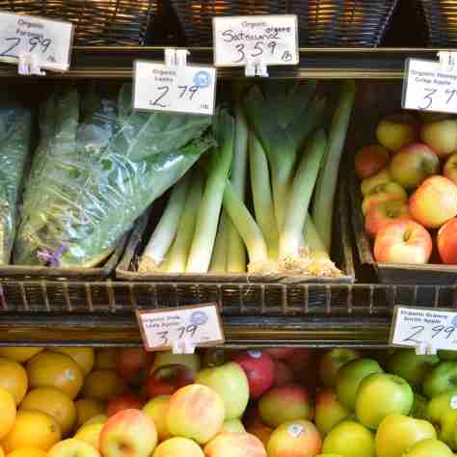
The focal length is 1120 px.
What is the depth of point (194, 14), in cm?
131.9
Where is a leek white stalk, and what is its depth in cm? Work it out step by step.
Position in the image: (165, 228)
Endpoints: (146, 272), (188, 174)
Size in pixels = sqrt((188 - 146)^2 + (272 - 174)^2) = 107 px
Real size ≈ 14.5 cm
Depth = focal length * real size / size in pixels = 1120 * 14.5 / 107 = 151.8 cm
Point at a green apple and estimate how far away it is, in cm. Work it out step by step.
Position in the image: (382, 398)
Endpoints: (355, 412), (408, 385)
Size in pixels = sqrt((408 - 355)^2 + (412 - 385)^2) = 59 px
Real size ≈ 7.5 cm
Depth = focal length * real size / size in pixels = 1120 * 7.5 / 59 = 142.4 cm
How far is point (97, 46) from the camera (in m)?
1.31
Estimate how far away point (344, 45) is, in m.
1.34
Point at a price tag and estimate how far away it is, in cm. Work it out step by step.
Position in the image: (180, 327)
Endpoints: (140, 328), (222, 325)
Size in pixels = sqrt((222 - 140)^2 + (328 - 325)^2) = 82 px
Real size ≈ 10.0 cm
Depth = focal length * real size / size in pixels = 1120 * 10.0 / 82 = 136.6 cm
